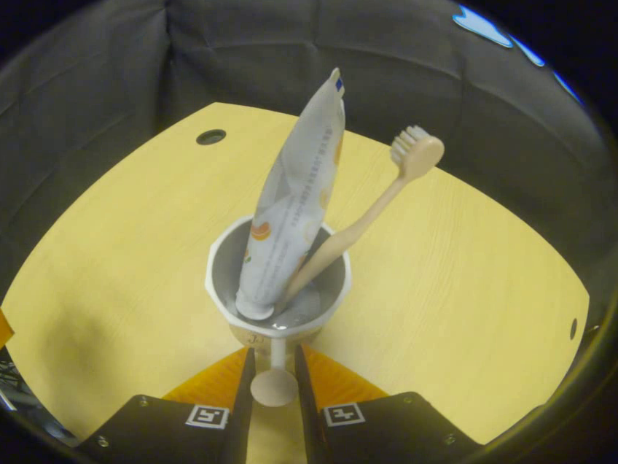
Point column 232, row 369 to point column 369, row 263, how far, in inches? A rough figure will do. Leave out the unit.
7
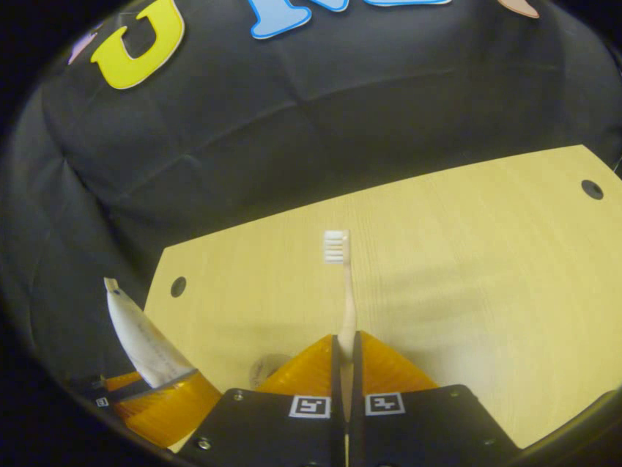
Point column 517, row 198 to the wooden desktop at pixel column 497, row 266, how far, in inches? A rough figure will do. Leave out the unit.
6
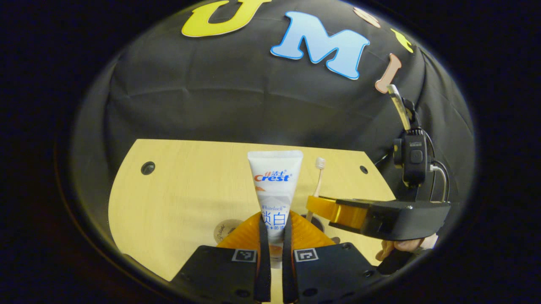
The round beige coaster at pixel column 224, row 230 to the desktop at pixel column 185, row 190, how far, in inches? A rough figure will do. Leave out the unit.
7
